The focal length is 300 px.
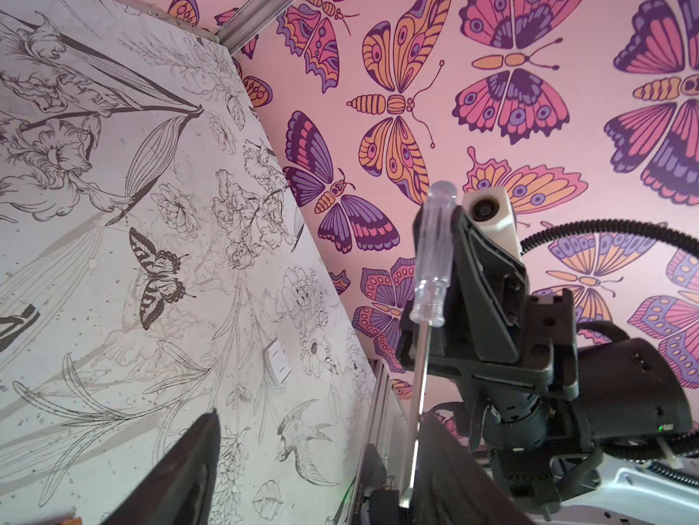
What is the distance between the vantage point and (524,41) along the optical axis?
50.8 cm

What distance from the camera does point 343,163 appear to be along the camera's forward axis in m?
0.623

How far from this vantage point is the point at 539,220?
1.930ft

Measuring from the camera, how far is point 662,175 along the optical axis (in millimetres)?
530

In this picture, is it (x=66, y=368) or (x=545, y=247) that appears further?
(x=545, y=247)

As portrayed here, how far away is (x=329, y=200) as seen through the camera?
0.654 m

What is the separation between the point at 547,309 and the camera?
198 mm

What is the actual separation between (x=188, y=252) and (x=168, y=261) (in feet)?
0.095

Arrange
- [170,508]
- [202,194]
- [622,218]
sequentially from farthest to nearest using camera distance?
[622,218] → [202,194] → [170,508]

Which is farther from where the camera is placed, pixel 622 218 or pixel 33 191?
pixel 622 218

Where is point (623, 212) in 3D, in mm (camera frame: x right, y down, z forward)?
(451, -78, 559)

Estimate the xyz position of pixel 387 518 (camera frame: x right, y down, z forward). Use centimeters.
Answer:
(5.1, 34.3, 45.0)

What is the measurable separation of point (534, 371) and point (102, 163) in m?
0.369

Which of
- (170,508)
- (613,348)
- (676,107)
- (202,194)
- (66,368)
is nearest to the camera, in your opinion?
(170,508)

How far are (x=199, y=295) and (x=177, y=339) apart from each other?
0.054 m

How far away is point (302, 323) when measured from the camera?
49.5 cm

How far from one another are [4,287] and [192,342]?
0.489ft

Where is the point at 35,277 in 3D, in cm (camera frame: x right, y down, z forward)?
(-22.6, 1.0, 19.5)

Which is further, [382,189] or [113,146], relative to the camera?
[382,189]

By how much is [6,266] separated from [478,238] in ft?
0.996

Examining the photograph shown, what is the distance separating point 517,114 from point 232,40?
0.538 meters

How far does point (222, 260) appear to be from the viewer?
37.1cm

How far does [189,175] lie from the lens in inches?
14.27
